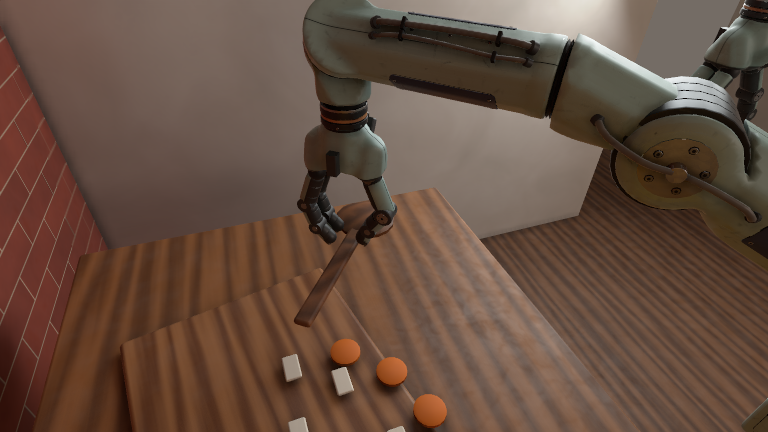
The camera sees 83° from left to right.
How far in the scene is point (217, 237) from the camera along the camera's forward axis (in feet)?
3.247

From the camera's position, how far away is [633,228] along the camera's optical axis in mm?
2525

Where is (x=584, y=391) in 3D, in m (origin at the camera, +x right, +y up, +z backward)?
(0.328, -0.287, -0.704)

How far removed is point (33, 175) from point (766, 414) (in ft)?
5.389

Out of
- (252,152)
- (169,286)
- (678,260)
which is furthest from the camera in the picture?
(678,260)

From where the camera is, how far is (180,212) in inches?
65.96

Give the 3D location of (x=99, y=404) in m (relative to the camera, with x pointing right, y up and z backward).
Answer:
(-0.440, -0.292, -0.667)

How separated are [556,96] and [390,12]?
0.190 meters

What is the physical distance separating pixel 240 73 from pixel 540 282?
166.1 cm

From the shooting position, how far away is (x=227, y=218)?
1.764 m

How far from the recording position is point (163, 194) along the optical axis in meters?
1.609

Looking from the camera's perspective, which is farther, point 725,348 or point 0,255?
point 725,348

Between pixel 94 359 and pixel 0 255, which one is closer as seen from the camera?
pixel 94 359

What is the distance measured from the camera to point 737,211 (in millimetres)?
369

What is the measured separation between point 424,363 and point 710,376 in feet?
5.464

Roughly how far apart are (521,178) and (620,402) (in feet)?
3.617

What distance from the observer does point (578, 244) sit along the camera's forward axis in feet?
7.864

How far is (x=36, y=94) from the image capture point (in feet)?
4.229

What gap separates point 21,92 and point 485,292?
1.365 metres

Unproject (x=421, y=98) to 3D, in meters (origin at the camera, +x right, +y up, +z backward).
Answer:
(0.153, 0.480, -1.760)

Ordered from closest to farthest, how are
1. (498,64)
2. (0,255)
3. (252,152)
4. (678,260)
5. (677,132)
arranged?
(677,132) < (498,64) < (0,255) < (252,152) < (678,260)

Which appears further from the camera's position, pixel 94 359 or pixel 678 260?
pixel 678 260

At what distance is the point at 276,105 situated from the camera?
61.61 inches
